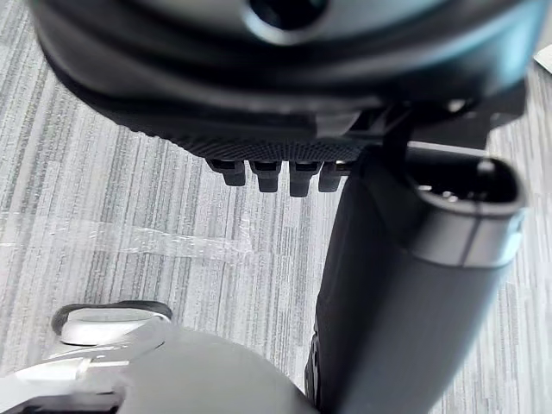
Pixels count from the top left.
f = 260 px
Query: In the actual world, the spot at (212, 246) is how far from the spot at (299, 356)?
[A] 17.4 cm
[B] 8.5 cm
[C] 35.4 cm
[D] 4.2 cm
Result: C
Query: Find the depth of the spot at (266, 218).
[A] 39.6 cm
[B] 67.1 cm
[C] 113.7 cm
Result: B
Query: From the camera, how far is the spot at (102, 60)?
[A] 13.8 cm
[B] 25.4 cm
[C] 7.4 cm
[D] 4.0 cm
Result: D
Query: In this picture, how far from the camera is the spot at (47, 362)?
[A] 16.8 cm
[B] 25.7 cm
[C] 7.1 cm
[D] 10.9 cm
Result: D
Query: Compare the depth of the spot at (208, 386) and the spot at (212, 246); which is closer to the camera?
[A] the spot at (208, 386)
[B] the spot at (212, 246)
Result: A
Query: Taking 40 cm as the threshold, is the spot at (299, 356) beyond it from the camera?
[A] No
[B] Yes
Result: B
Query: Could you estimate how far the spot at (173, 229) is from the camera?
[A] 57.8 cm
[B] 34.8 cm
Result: A
